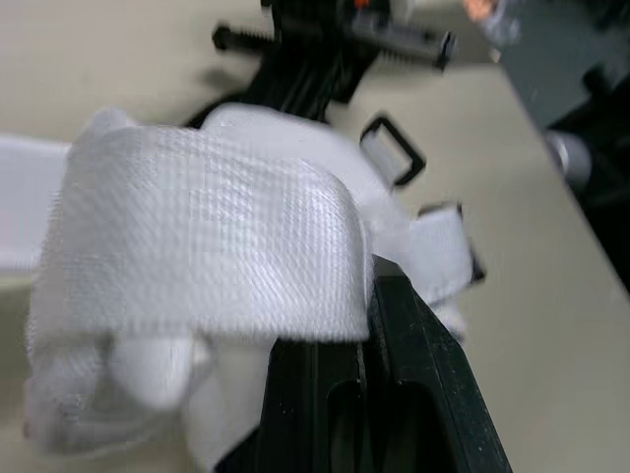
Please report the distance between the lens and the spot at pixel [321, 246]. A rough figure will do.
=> ~6 cm
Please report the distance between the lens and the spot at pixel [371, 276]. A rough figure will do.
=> ~7 cm
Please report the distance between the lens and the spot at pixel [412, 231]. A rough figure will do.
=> ~11 cm
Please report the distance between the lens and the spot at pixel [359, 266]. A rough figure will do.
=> ~7 cm
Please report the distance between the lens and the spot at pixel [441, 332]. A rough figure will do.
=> ~6 cm
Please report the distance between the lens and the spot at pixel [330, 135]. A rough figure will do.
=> ~15 cm
